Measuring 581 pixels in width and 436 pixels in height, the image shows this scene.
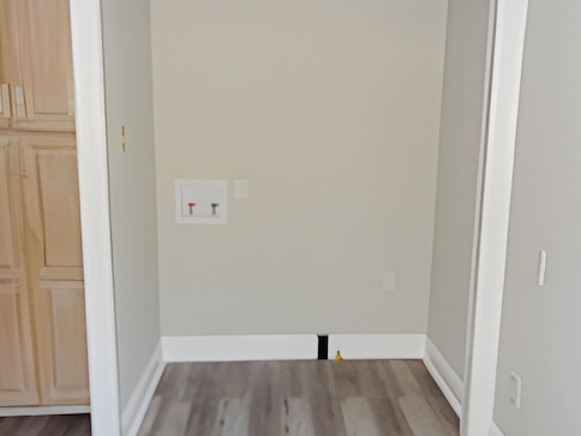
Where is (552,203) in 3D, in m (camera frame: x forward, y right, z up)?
(1.82, 0.96, 0.05)

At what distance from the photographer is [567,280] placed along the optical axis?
1.73 m

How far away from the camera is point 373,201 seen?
3126 millimetres

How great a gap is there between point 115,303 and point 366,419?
1.39m

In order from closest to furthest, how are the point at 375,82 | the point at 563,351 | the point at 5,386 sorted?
the point at 563,351 → the point at 5,386 → the point at 375,82

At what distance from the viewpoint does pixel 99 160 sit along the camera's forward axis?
2063 millimetres

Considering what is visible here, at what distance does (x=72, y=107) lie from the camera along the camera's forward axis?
232cm

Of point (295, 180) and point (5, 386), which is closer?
point (5, 386)

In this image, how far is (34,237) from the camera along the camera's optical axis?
241cm

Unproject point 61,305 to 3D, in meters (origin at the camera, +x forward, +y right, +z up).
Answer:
(2.47, -1.12, -0.43)

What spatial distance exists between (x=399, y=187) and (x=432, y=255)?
1.60 feet

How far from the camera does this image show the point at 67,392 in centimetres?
255

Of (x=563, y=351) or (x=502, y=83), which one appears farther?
(x=502, y=83)

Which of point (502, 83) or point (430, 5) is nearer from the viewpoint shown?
point (502, 83)

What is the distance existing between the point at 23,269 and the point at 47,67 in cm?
96

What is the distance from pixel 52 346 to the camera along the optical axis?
2.50m

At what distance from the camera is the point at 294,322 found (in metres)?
3.24

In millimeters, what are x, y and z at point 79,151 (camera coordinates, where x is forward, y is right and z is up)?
(2044, -854, 268)

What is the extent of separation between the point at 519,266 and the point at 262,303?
5.41ft

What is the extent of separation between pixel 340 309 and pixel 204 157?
1.29 meters

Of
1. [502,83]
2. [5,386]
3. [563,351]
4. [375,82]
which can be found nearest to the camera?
[563,351]

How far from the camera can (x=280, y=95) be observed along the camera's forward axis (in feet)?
9.84

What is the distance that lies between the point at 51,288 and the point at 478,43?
2423mm
